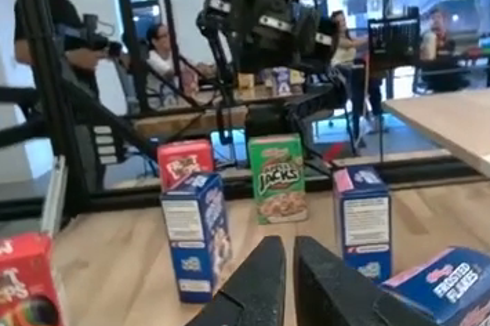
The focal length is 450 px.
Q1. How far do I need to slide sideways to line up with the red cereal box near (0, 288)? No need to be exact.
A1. Maybe 21 cm to the left.

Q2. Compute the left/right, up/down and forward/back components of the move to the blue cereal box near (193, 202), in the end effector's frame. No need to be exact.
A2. It's 7 cm to the left, 12 cm down and 31 cm forward.

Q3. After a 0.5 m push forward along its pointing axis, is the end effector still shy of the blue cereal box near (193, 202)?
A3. No.

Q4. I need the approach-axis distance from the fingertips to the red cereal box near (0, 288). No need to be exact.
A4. 20 cm from the fingertips.

